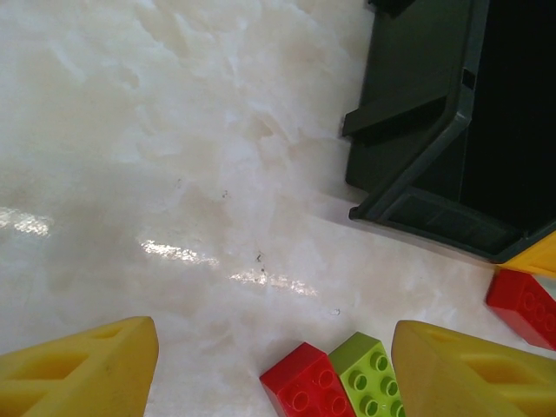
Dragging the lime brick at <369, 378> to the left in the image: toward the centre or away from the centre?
toward the centre
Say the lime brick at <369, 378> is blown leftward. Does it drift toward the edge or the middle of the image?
the middle
